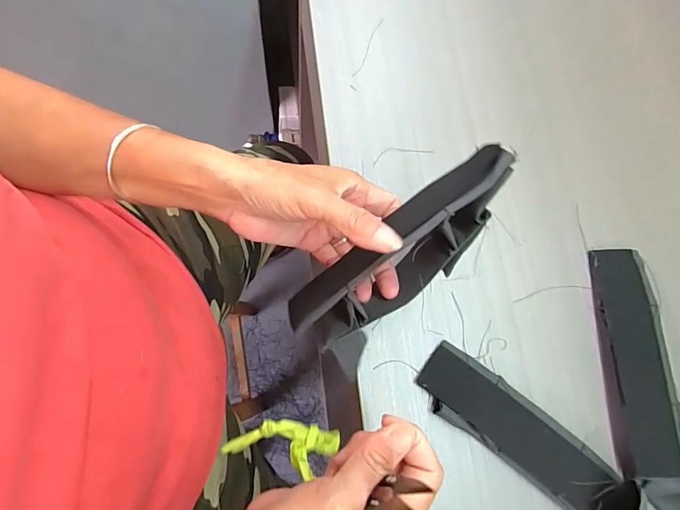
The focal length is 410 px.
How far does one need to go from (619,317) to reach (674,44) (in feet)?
1.046

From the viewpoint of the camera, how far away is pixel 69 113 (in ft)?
0.873

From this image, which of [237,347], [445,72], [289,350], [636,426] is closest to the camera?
[636,426]

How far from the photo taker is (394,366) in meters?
0.338

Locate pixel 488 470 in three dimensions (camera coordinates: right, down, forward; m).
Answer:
(0.117, 0.170, 0.322)

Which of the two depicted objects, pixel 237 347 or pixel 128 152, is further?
pixel 237 347

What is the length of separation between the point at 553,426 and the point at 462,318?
0.106 meters

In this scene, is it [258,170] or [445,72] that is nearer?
[258,170]

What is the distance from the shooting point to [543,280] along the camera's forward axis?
36.3cm

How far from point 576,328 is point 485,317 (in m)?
0.076

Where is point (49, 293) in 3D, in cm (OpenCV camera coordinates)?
(-14.9, 2.0, 21.0)

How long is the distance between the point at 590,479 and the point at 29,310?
1.272 ft

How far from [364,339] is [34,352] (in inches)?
8.59

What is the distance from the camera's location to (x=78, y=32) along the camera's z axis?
2.070ft

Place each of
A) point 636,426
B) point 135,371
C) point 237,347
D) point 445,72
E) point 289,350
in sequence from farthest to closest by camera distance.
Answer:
1. point 289,350
2. point 237,347
3. point 445,72
4. point 636,426
5. point 135,371

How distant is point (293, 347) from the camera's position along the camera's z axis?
3.439ft

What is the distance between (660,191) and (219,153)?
1.394 feet

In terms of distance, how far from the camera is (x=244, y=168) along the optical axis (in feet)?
0.858

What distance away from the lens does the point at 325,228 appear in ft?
1.024

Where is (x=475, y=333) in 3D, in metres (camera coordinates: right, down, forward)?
(0.116, 0.067, 0.350)

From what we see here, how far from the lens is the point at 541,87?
40.8 cm

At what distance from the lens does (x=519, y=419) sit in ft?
1.054

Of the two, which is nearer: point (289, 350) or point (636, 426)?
point (636, 426)
